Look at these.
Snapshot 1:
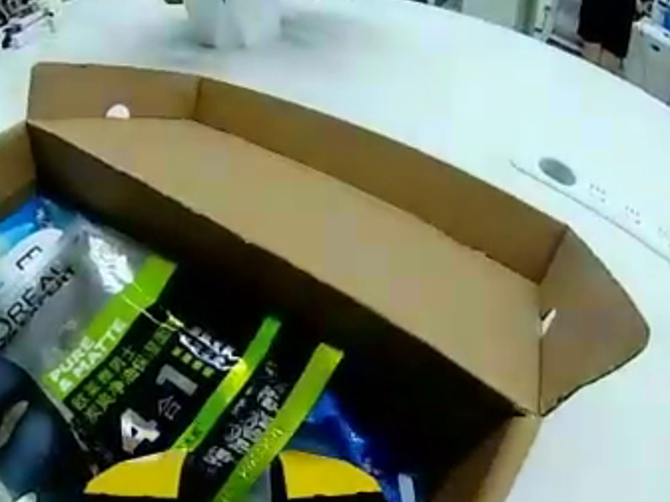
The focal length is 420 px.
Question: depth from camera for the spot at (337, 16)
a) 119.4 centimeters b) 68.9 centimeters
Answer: b) 68.9 centimeters

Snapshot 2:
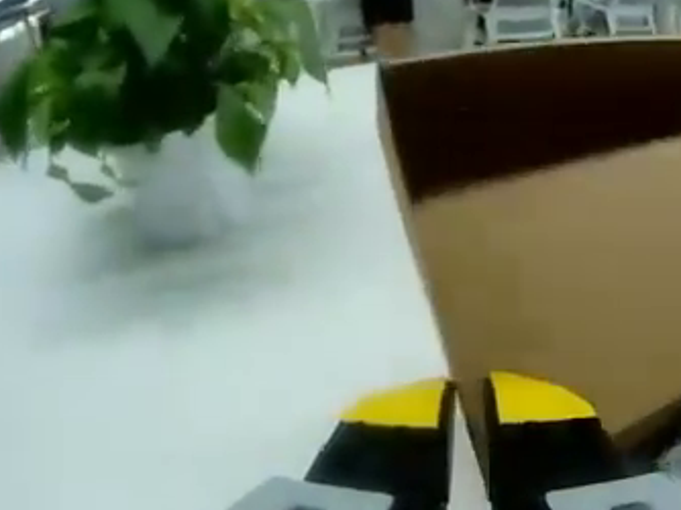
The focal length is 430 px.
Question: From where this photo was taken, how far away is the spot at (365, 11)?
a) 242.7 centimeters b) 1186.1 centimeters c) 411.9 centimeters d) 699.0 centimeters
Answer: a) 242.7 centimeters

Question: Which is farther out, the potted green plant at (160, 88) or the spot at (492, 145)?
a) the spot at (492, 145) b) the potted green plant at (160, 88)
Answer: b) the potted green plant at (160, 88)

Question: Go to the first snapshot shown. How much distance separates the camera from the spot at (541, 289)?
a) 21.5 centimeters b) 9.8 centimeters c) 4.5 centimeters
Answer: a) 21.5 centimeters

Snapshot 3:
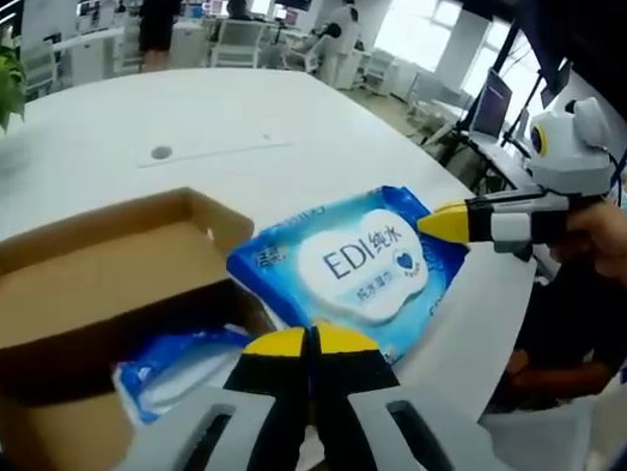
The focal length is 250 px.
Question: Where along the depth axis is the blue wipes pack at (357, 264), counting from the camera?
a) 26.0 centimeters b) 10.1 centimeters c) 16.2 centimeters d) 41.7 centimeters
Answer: c) 16.2 centimeters

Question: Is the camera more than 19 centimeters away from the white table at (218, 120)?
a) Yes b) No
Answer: a) Yes

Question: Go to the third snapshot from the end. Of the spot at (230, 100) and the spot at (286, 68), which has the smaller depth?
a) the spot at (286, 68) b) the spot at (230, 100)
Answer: b) the spot at (230, 100)

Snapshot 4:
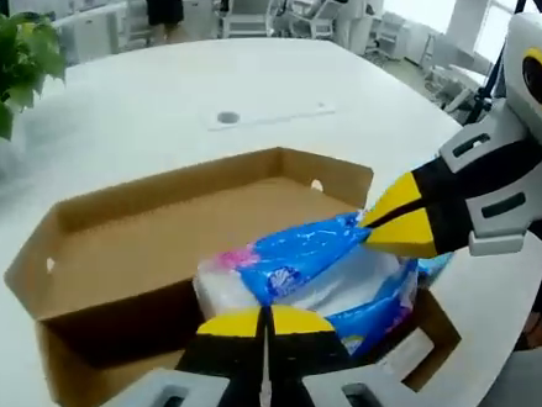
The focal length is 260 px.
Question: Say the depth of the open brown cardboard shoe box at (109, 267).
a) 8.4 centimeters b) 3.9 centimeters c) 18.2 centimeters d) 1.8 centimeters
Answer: c) 18.2 centimeters

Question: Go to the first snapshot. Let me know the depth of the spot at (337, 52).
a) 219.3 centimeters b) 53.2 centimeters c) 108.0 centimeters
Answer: b) 53.2 centimeters

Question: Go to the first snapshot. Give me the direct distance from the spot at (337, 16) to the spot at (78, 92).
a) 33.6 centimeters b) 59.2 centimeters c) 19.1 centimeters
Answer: b) 59.2 centimeters

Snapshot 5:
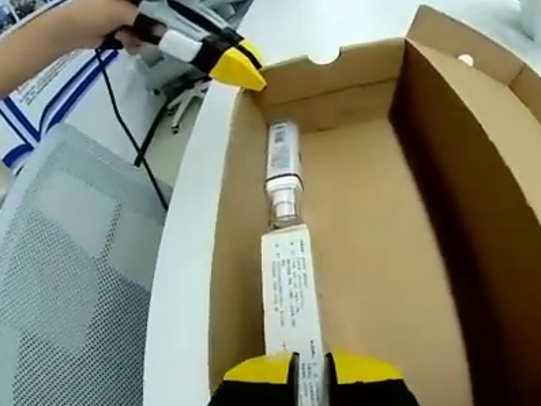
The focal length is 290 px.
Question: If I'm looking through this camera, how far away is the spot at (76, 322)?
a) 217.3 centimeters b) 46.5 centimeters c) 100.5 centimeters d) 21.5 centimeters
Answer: d) 21.5 centimeters

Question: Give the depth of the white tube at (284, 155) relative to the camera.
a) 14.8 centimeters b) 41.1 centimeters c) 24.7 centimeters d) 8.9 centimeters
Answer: c) 24.7 centimeters

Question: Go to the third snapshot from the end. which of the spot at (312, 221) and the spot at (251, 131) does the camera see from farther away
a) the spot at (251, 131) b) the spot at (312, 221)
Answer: a) the spot at (251, 131)

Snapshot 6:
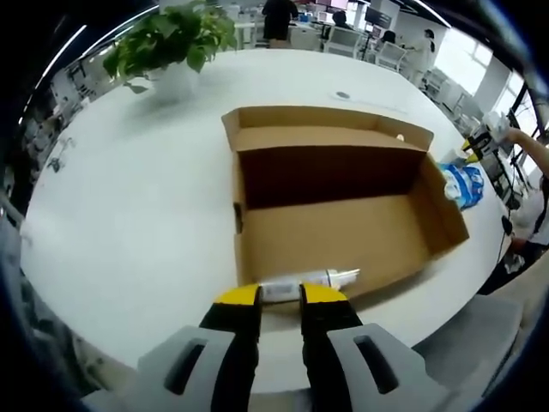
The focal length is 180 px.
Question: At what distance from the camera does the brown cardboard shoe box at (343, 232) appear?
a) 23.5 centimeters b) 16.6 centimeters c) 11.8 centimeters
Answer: a) 23.5 centimeters

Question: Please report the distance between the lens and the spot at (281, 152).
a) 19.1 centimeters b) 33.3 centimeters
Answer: a) 19.1 centimeters

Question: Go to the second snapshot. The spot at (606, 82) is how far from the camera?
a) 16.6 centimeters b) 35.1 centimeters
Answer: a) 16.6 centimeters

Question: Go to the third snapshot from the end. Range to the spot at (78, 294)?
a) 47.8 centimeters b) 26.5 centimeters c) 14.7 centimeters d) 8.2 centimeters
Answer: c) 14.7 centimeters

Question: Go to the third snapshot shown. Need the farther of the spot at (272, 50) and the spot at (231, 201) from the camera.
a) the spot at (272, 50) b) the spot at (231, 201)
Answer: a) the spot at (272, 50)

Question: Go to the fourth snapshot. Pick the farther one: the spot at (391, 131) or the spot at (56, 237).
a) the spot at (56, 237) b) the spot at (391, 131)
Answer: b) the spot at (391, 131)

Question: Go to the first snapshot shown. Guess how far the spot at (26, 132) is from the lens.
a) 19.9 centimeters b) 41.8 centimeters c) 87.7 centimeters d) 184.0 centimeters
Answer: a) 19.9 centimeters

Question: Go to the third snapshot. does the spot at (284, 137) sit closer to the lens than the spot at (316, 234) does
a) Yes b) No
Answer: b) No

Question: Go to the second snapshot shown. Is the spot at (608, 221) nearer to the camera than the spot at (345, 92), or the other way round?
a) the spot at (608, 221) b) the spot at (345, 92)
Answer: a) the spot at (608, 221)

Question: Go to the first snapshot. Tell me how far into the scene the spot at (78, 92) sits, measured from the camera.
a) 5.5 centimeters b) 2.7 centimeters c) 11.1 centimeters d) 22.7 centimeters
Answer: d) 22.7 centimeters

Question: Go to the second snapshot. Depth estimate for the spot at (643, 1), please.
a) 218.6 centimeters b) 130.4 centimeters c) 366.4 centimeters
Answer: a) 218.6 centimeters

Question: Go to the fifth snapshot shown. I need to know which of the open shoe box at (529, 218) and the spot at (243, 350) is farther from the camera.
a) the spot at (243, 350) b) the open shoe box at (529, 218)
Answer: a) the spot at (243, 350)

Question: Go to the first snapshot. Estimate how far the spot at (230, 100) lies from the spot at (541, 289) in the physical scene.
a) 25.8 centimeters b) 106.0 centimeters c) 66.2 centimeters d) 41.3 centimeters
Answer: a) 25.8 centimeters

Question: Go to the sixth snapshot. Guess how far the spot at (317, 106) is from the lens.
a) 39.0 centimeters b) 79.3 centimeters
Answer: a) 39.0 centimeters

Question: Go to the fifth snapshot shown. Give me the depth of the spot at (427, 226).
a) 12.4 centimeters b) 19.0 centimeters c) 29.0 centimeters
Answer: b) 19.0 centimeters

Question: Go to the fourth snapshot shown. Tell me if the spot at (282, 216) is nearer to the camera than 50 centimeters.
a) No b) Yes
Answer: b) Yes

